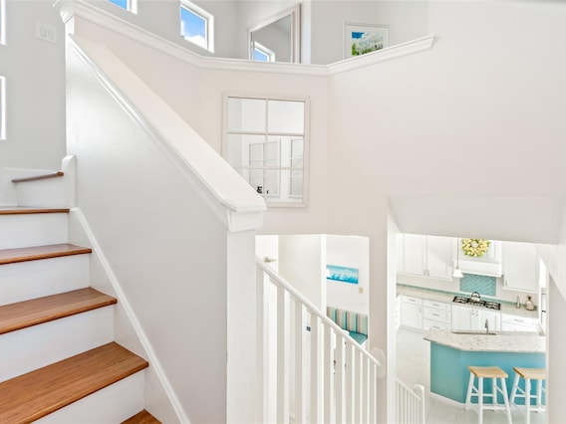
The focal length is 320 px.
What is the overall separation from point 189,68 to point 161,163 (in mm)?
1967

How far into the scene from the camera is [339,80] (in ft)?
9.33

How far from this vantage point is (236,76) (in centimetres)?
284

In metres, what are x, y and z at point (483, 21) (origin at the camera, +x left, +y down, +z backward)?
(-1.33, -1.26, -2.10)

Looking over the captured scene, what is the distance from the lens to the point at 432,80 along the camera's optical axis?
2.35m

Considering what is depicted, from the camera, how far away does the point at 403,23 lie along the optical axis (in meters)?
3.45

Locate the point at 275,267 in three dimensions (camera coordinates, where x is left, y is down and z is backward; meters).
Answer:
(0.11, 0.88, -5.16)

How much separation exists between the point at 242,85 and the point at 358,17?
1.81 m

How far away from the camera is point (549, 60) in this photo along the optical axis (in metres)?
1.88

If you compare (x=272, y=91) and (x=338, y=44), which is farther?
(x=338, y=44)

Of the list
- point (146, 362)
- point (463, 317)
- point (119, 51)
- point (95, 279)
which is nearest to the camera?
point (146, 362)

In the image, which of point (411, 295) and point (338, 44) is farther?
point (411, 295)

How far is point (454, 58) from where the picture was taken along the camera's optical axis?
7.35ft

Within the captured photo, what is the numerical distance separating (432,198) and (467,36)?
1.14m

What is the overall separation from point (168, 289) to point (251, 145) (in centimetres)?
209

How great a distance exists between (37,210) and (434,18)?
2734mm

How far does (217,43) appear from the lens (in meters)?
4.18

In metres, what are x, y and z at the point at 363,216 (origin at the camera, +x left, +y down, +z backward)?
(-0.70, 0.04, -2.80)

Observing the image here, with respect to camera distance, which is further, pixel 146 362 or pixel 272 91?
pixel 272 91

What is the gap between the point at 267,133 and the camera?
2.90 meters

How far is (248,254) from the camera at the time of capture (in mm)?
949

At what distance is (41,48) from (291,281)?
4163mm

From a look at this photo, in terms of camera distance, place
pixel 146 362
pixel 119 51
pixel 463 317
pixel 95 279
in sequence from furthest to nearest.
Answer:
pixel 463 317 → pixel 119 51 → pixel 95 279 → pixel 146 362
